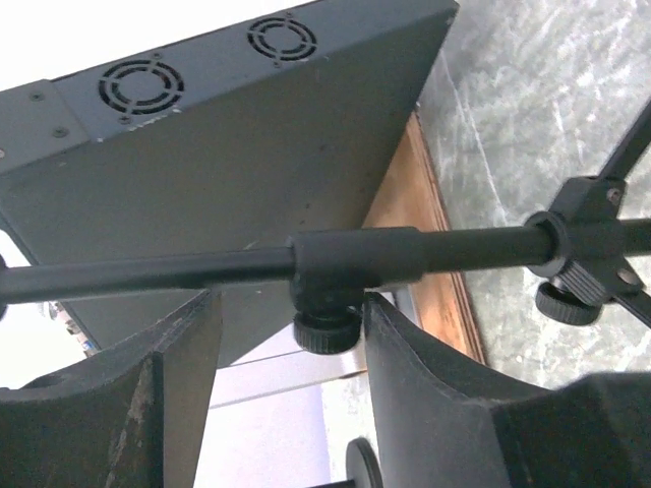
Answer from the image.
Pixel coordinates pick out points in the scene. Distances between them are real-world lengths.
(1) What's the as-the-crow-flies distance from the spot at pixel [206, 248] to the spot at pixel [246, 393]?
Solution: approx. 13.0 centimetres
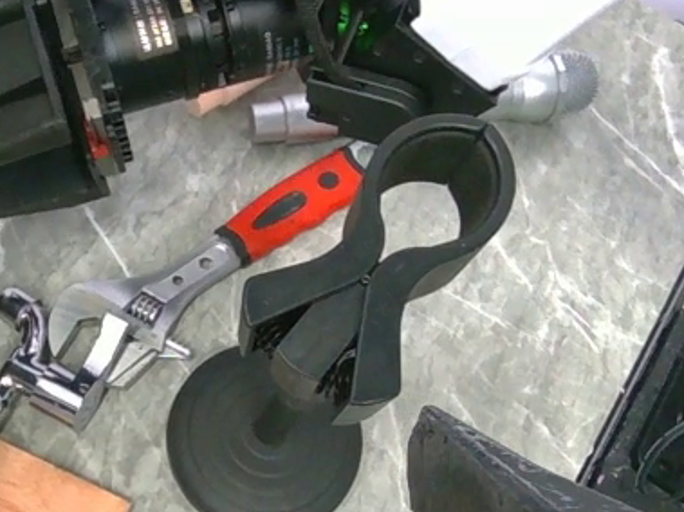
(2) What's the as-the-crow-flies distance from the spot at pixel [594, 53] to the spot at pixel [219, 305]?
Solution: approx. 35.2 centimetres
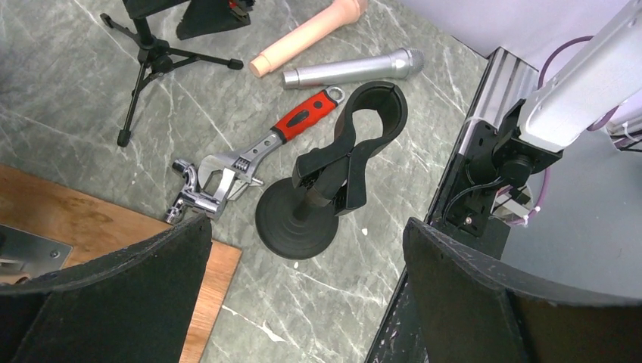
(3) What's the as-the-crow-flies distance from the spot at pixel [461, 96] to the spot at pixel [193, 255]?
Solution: approx. 57.0 centimetres
